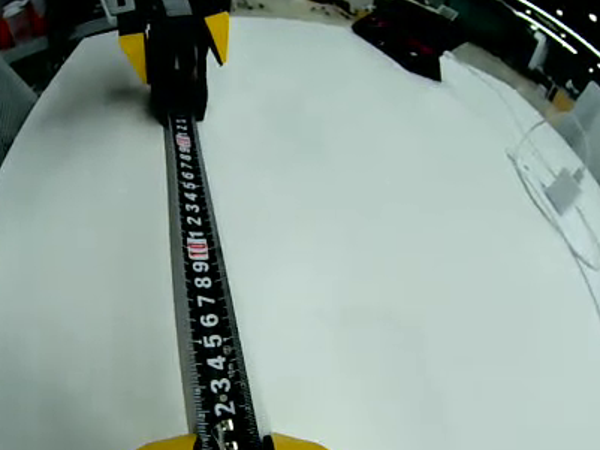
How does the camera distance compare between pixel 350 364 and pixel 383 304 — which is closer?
pixel 350 364

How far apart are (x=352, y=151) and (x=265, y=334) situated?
0.561 feet

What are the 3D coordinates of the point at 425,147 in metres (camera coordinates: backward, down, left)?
(-0.298, -0.081, -0.129)

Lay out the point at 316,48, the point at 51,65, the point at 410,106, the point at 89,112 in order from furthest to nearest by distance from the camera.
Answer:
the point at 51,65 > the point at 316,48 > the point at 410,106 > the point at 89,112

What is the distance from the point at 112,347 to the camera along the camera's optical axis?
0.122m

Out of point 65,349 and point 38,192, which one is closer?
point 65,349

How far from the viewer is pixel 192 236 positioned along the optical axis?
164mm

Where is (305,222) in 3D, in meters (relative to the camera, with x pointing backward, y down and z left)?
(-0.198, -0.002, -0.004)

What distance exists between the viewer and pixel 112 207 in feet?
0.574

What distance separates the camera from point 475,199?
267 millimetres

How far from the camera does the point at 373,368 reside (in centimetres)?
14.8

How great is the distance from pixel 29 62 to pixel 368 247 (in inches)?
54.60

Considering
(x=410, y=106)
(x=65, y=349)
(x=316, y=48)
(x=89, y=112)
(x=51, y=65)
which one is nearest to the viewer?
(x=65, y=349)

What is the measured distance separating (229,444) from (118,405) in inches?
2.17

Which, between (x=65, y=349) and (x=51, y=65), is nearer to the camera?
(x=65, y=349)

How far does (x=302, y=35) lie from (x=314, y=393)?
51.5 centimetres

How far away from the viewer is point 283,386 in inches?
5.20

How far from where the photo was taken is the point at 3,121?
218 mm

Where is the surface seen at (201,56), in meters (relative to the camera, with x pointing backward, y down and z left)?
(-0.228, -0.143, 0.072)

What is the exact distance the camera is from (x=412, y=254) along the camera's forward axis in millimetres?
202

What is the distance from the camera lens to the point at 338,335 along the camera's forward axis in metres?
0.155

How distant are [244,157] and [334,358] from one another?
150 millimetres

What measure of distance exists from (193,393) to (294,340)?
0.184ft
